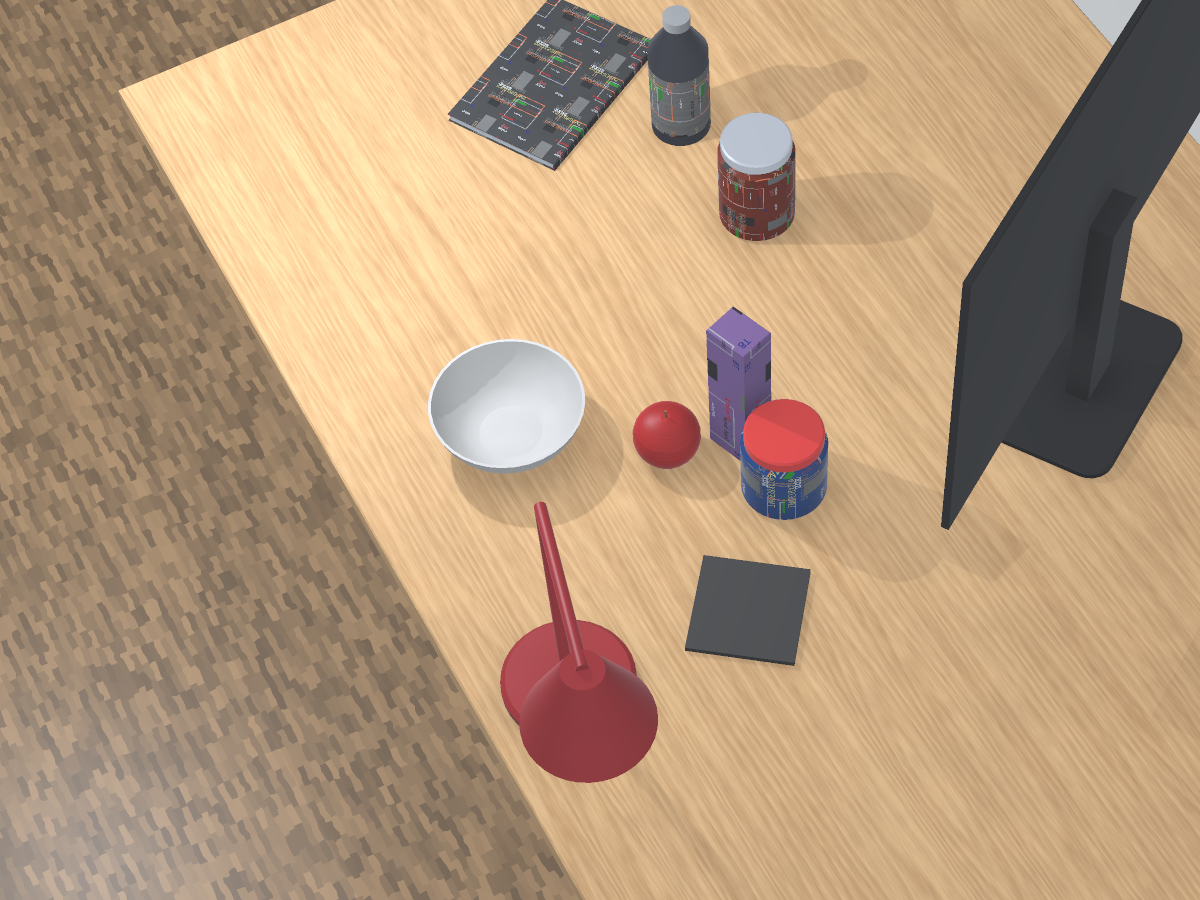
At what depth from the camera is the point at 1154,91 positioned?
8.574ft

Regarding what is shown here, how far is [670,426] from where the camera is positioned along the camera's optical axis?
2.756m

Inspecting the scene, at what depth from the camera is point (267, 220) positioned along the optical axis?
3017 mm

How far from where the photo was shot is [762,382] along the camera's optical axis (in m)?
2.712

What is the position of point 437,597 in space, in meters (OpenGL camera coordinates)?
(-0.163, -0.148, -2.731)

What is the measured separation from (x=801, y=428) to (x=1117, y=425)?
0.342 meters

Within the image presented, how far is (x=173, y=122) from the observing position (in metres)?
3.106

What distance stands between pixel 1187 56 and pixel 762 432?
55.8cm

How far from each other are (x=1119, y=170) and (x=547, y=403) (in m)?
0.637

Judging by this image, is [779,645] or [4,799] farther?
[4,799]

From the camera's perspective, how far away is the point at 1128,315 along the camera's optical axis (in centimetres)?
286.7

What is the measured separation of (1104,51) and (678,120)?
0.498 meters

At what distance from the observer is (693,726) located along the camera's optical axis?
263.3 centimetres

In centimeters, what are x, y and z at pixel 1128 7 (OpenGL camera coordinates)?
(72.2, 60.4, -373.0)

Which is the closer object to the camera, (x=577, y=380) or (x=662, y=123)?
(x=577, y=380)

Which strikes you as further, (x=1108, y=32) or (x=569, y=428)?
(x=1108, y=32)

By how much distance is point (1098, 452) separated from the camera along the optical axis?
9.098 ft
